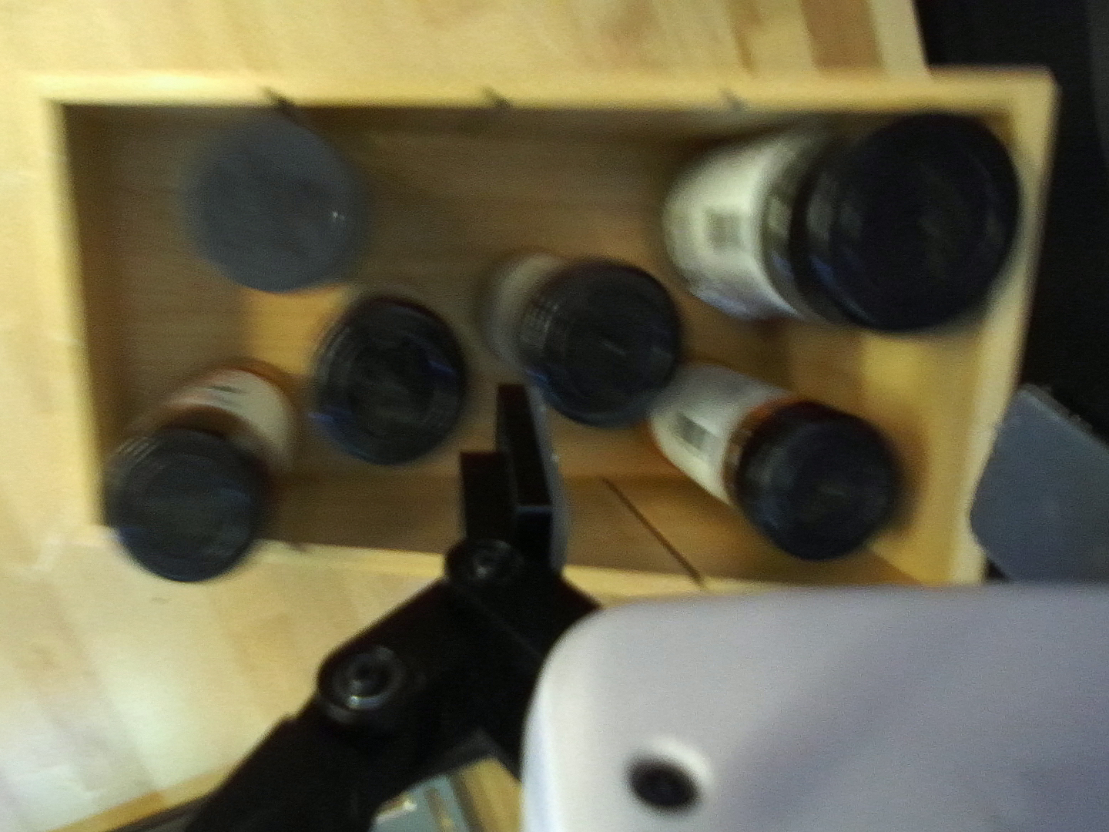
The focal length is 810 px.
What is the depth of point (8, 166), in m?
0.30
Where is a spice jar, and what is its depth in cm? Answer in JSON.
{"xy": [785, 457], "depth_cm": 23.2}
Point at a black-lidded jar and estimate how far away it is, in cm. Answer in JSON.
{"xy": [390, 357], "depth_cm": 21.0}
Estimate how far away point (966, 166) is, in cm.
19.6
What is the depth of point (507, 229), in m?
0.32
